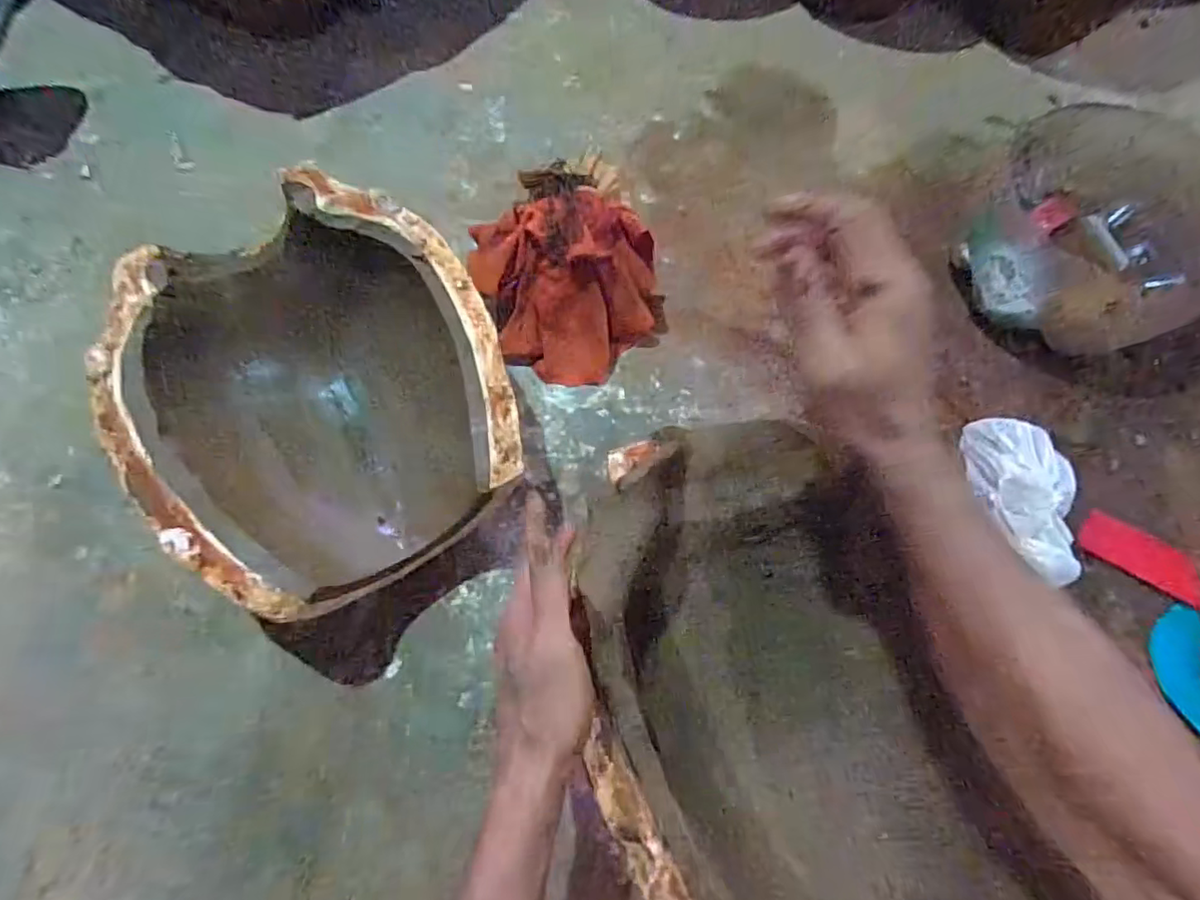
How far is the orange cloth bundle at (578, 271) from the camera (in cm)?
62.0
